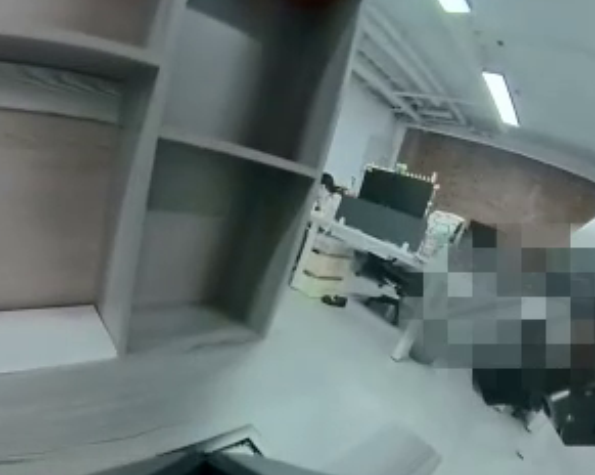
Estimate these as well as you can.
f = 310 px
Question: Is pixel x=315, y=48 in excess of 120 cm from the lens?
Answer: no

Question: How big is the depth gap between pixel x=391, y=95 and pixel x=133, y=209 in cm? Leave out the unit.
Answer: 427.3

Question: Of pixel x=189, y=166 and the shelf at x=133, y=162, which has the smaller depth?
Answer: shelf at x=133, y=162

